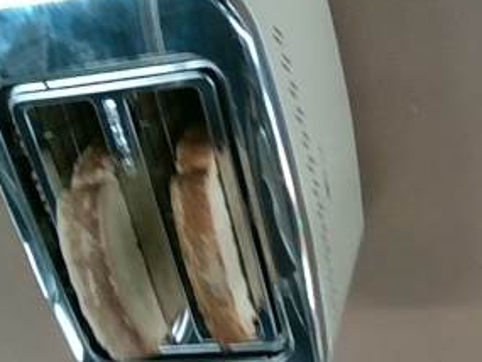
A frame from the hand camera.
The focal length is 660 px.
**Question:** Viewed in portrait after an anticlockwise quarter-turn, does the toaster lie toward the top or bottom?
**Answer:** bottom

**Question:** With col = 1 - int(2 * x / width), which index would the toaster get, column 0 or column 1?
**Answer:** column 1

